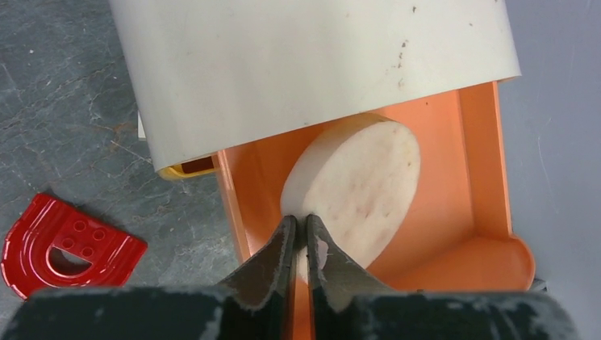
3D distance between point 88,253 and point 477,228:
31.6 cm
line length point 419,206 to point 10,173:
32.4 cm
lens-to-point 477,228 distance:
26.1 cm
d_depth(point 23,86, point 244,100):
15.7 cm
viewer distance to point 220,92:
13.8 cm
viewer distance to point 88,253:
29.2 cm
